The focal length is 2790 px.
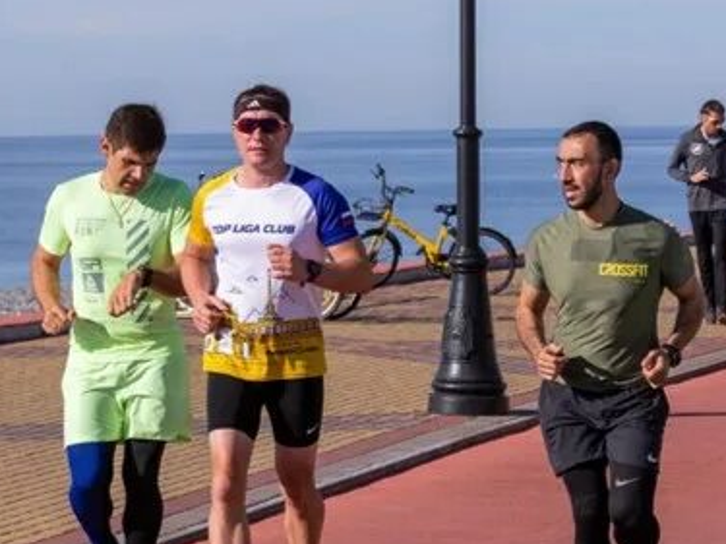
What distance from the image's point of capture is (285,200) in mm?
8964

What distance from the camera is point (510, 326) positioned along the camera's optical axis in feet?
79.5

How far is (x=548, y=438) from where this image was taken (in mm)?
9047

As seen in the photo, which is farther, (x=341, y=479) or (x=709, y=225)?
(x=709, y=225)

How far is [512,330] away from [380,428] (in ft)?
25.0

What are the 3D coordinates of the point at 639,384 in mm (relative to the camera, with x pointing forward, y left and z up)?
(8924, -888, -361)

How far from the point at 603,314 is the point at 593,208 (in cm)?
35

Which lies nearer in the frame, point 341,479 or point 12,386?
point 341,479

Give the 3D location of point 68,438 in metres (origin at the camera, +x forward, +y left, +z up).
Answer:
(9.67, 1.01, -0.57)

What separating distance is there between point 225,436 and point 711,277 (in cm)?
1478

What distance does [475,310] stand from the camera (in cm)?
1657

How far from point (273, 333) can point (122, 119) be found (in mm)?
952

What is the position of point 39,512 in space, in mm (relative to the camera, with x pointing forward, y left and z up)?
(12660, 1456, -1083)

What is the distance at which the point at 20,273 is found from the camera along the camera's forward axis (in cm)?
5992

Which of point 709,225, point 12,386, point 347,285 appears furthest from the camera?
point 709,225

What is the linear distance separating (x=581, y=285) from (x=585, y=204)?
26 cm

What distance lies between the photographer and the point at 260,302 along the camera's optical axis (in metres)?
8.99

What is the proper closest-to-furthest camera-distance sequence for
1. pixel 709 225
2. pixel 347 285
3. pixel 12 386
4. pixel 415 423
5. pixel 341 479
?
pixel 347 285 < pixel 341 479 < pixel 415 423 < pixel 12 386 < pixel 709 225

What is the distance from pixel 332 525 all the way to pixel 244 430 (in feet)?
10.6

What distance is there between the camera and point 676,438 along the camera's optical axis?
50.4 ft

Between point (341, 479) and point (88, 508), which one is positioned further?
point (341, 479)

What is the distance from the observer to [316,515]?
929 centimetres

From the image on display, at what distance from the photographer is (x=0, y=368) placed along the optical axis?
20421mm
